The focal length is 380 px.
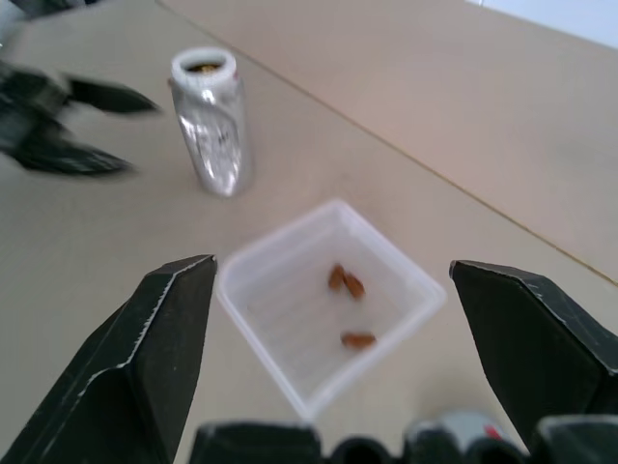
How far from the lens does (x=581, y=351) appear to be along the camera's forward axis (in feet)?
0.199

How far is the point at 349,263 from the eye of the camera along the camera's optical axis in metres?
0.294

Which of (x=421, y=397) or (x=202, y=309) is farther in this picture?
(x=421, y=397)

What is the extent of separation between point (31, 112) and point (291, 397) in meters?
0.259

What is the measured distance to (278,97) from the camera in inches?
17.55

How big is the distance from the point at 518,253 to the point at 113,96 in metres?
0.350

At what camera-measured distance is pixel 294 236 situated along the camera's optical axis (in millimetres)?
311

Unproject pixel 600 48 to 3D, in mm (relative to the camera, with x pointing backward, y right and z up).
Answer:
(-533, 420, 260)

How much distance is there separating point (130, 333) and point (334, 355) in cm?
20.3

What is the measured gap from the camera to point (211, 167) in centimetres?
32.1

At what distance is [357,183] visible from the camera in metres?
0.353

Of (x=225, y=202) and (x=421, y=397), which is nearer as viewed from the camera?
(x=421, y=397)

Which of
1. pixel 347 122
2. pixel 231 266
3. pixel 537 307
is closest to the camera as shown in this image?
pixel 537 307

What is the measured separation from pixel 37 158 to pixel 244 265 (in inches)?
6.16

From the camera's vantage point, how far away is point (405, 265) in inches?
11.12

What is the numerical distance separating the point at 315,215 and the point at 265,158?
0.090m

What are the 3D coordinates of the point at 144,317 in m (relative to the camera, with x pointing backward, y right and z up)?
(-0.065, -0.027, -0.015)

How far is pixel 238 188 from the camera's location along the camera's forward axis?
0.343 m

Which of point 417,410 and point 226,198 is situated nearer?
point 417,410

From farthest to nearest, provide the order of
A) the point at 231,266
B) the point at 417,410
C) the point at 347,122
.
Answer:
1. the point at 347,122
2. the point at 231,266
3. the point at 417,410

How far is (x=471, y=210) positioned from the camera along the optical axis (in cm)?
33.3

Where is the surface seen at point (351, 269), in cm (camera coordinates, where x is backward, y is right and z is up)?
(-29.0, 3.6, -2.8)

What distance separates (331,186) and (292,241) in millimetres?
74
